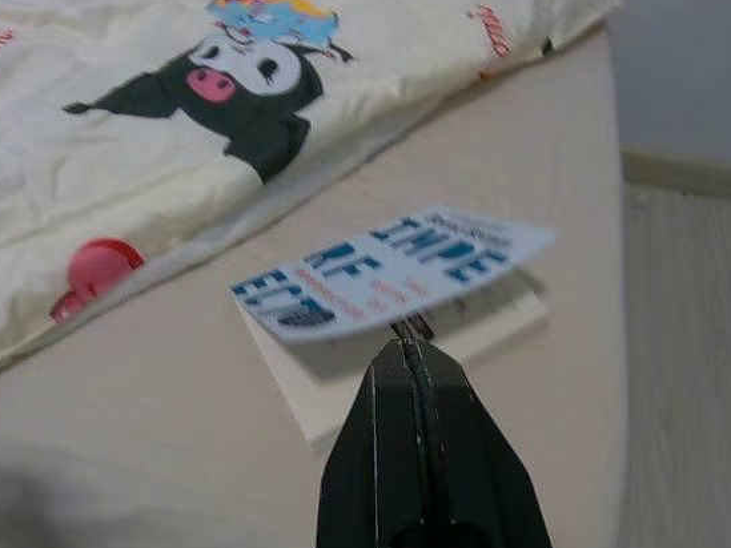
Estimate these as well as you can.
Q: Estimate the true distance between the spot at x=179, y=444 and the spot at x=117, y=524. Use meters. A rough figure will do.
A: roughly 0.05 m
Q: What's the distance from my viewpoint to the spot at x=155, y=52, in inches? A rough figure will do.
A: Close to 20 in.
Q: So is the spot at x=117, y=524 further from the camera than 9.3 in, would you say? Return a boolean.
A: True
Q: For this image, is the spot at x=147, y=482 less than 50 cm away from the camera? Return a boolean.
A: True
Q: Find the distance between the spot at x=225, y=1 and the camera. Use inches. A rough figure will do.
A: That's 23 in.
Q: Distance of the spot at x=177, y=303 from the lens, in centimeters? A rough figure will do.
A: That's 41 cm.
